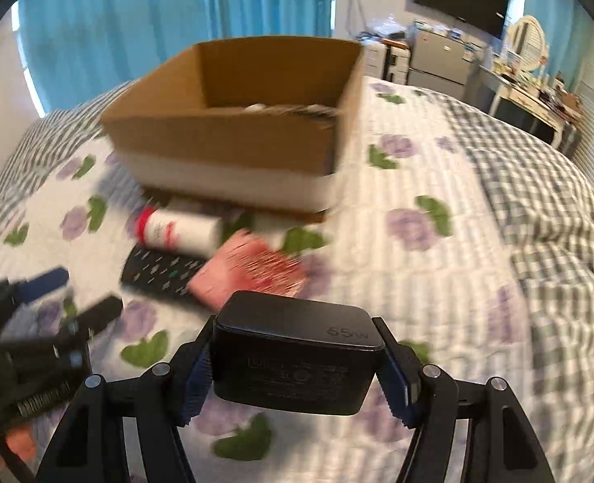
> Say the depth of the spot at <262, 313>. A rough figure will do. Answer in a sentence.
The depth is 10 cm.
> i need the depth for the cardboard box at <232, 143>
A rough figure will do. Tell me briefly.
About 15 cm.
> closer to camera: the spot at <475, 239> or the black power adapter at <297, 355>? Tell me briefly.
Should be the black power adapter at <297, 355>.
